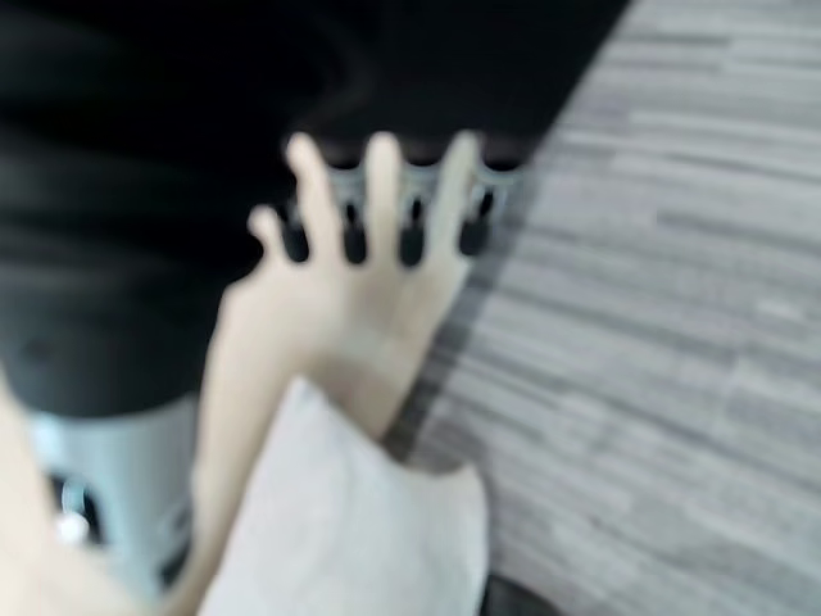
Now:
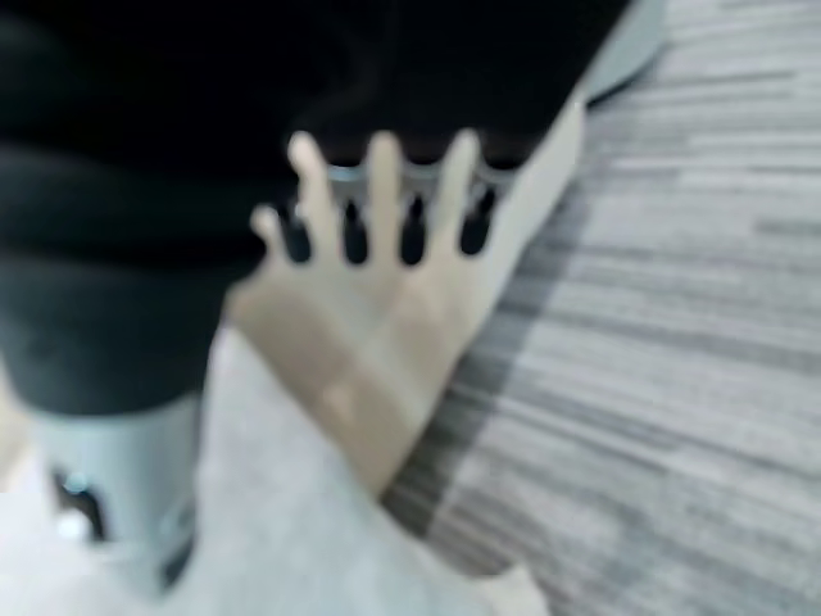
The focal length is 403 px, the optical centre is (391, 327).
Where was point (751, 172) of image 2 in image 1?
[668, 160]
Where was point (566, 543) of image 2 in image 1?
[499, 452]
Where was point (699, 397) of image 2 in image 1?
[591, 357]
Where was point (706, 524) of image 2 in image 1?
[580, 439]
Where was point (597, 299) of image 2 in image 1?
[534, 277]
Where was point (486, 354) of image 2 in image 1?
[454, 322]
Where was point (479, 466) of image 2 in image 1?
[446, 404]
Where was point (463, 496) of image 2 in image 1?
[436, 424]
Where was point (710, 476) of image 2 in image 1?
[587, 411]
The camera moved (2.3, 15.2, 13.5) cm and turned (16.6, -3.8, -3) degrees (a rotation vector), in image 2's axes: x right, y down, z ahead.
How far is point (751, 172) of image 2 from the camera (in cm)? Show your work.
In image 1: (668, 160)
Lens distortion: small
With the camera's turn undone = (668, 160) rotated by (-16.6, 3.8, 3) degrees = (693, 295)
Disparity in y = 295 - 172 = 123 px
Pixels from centre = 295 - 327 = -32 px
Depth = (focal length * move down - pixels from centre * move ahead) / disparity = (403 * 15.2 - (-32) * 13.5) / 123 = (6125.6 - (-432)) / 123 = 6557.6 / 123 = 53.3 cm
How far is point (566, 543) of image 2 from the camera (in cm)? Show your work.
In image 1: (499, 452)
Lens distortion: small
With the camera's turn undone = (499, 452) rotated by (-16.6, 3.8, 3) degrees = (536, 610)
Disparity in y = 610 - 543 = 67 px
Pixels from centre = 610 - 327 = 283 px
Depth = (focal length * move down - pixels from centre * move ahead) / disparity = (403 * 15.2 - 283 * 13.5) / 67 = (6125.6 - 3820.5) / 67 = 2305.1 / 67 = 34.4 cm
